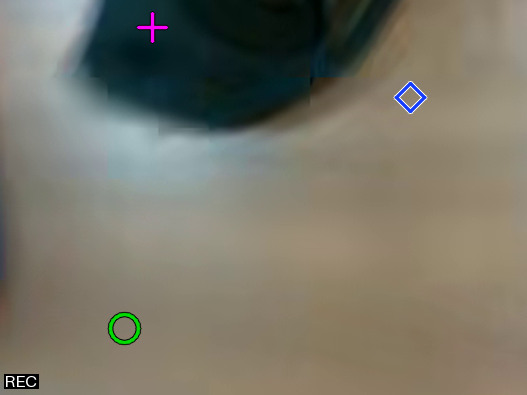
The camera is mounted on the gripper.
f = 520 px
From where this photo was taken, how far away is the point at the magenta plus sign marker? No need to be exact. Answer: Roughly 41 cm from the viewpoint.
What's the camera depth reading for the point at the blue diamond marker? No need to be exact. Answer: Somewhere near 34 cm.
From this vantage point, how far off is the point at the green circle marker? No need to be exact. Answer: The camera is 51 cm from the point at the green circle marker.
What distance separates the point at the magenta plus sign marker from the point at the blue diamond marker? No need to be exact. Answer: ~21 cm
